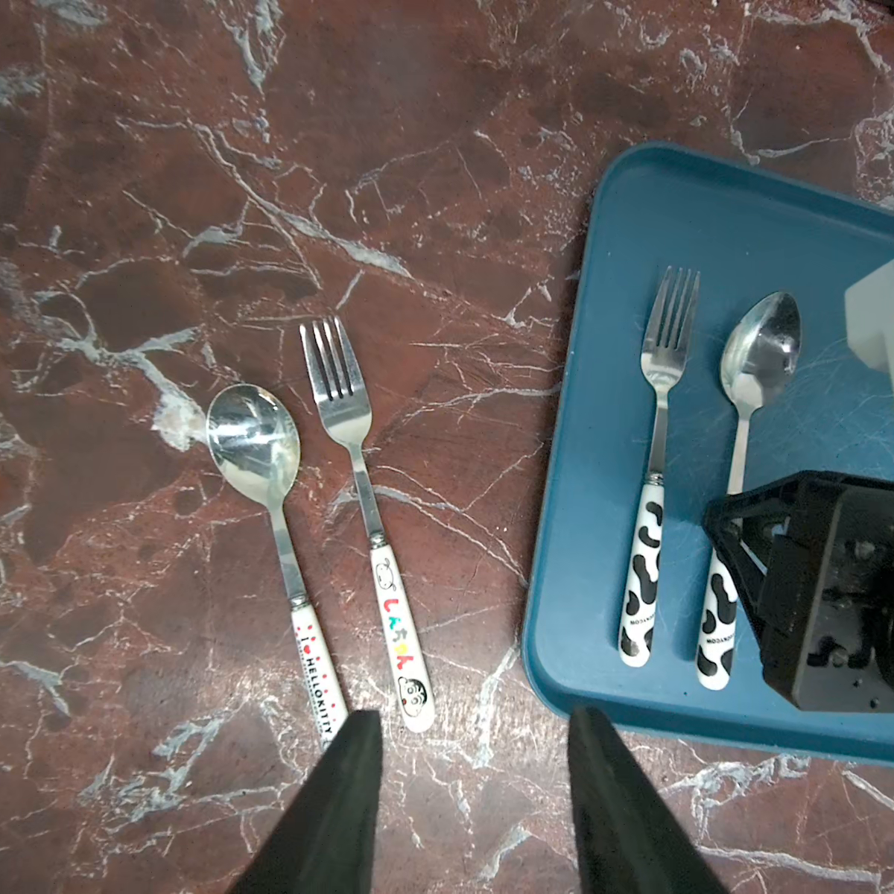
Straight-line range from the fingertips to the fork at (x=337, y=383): 17.0 cm.
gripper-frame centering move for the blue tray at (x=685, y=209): 11.1 cm right, then 7.3 cm up.
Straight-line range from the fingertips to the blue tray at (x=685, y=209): 25.9 cm.
